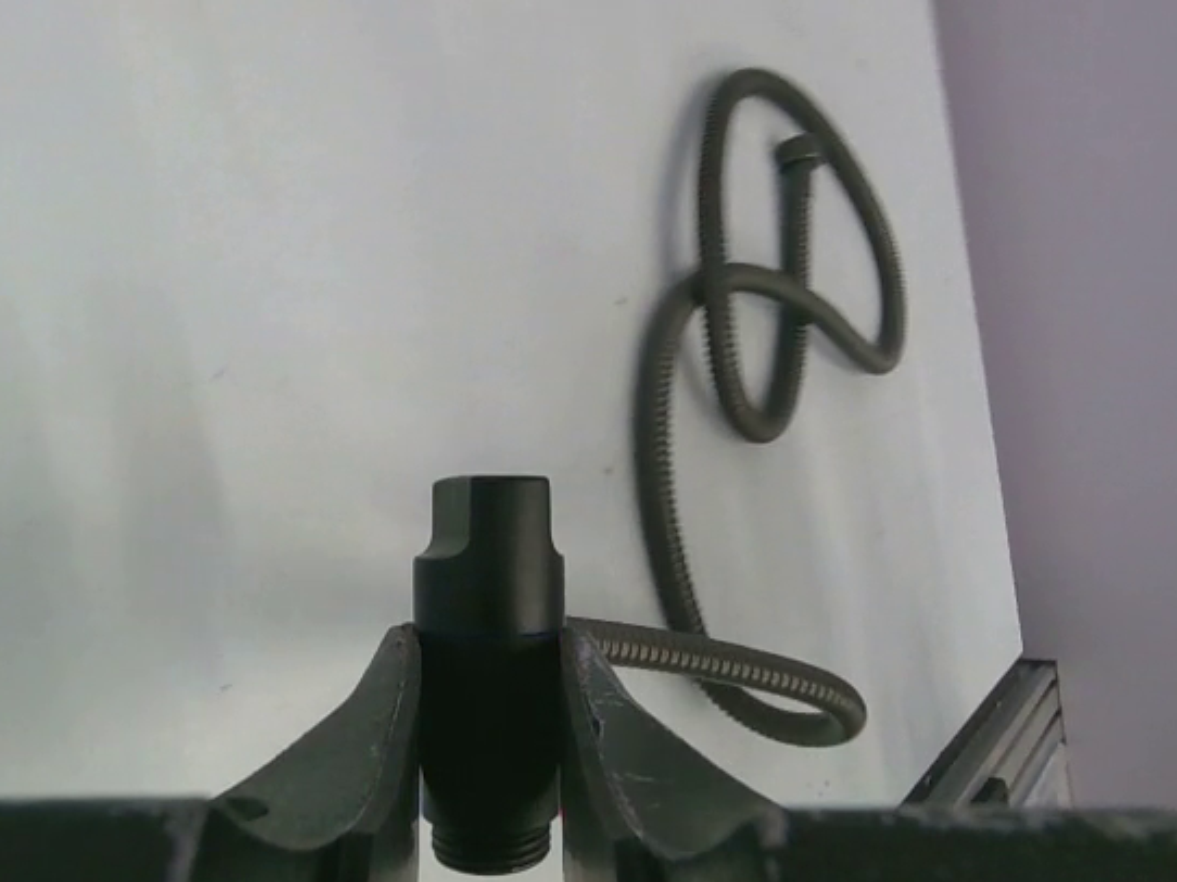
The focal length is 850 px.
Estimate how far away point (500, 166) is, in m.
0.301
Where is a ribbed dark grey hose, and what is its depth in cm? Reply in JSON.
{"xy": [715, 663], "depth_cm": 27.9}
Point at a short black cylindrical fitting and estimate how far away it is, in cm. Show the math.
Location: (489, 574)
Endpoints: (489, 479), (489, 874)
Span in the image = 874 - 479 = 395 px
Actual span ≈ 6.3 cm
Depth = focal length · actual span / span in the image = 850 · 6.3 / 395 = 13.6 cm
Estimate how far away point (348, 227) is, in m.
0.253
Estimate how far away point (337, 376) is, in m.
0.247
